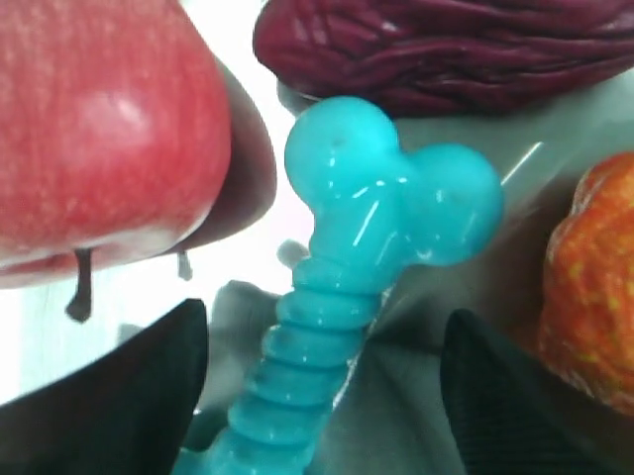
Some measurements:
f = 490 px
Input: In this picture, how far from the camera is the spot at pixel (534, 458) (metres)? No need to be exact. Just the number.
Output: 0.07
Input: Checking: how far is the spot at pixel (515, 392) from my camera right now (metres)? No need to be exact. Just the number.
Output: 0.08
Input: What's the straight distance from the spot at pixel (42, 73) over to the spot at pixel (354, 124) (metres)? No need to be exact. Just the number.
Output: 0.07
